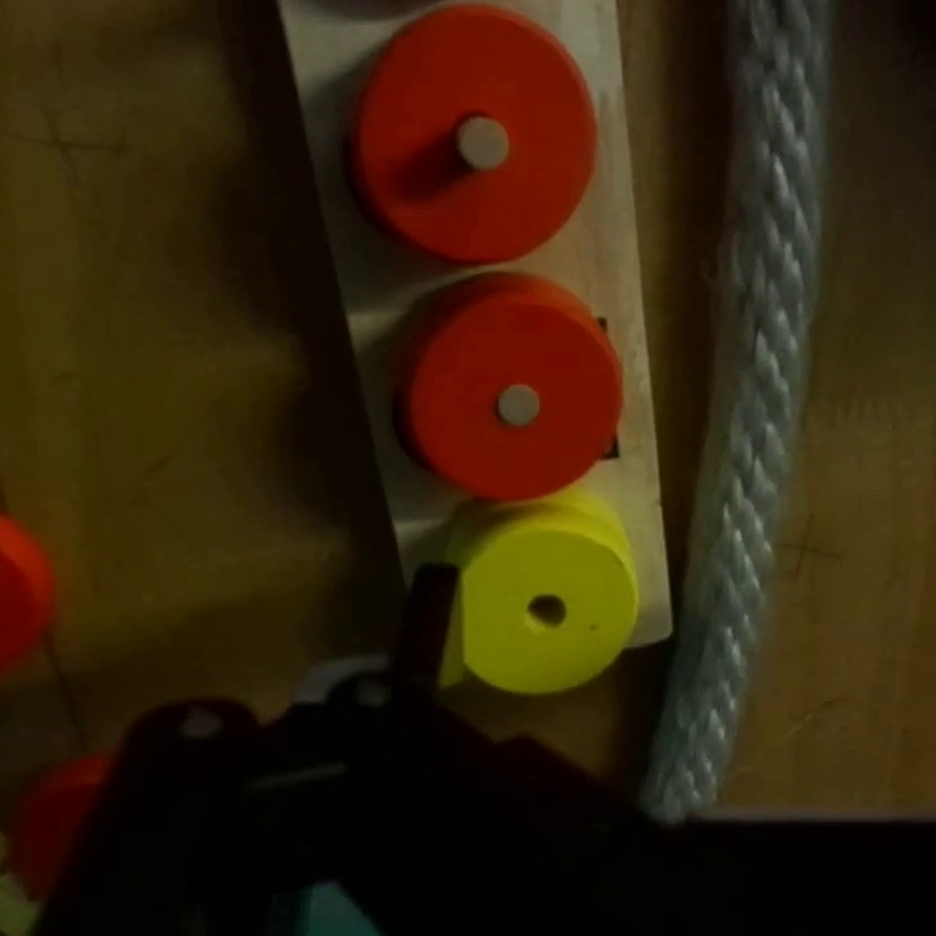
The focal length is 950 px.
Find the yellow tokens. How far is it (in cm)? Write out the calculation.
Location: (545, 559)
Opposite edges: (539, 695), (543, 502)
Apparent size = sqrt((543 - 539)**2 + (695 - 502)**2) = 193 px
Actual size ~ 3.8 cm
Distance = focal length * actual size / apparent size = 950 * 3.8 / 193 = 18.7 cm
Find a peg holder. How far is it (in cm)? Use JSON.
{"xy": [380, 311], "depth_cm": 16.9}
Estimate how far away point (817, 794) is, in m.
0.246
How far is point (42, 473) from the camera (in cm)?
18.4
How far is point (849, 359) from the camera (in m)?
0.199
